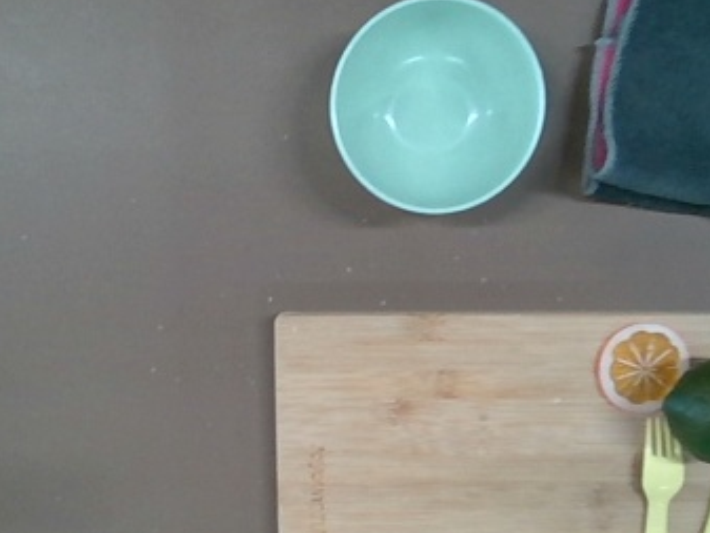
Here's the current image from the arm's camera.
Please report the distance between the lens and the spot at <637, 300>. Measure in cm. 53.0 cm
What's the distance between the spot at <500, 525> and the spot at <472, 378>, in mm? 103 mm
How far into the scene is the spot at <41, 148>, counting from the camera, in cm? 52.7 cm
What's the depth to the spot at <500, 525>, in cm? 53.3 cm
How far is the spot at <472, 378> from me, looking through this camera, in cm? 52.4 cm
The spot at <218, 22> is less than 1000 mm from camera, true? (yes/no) yes
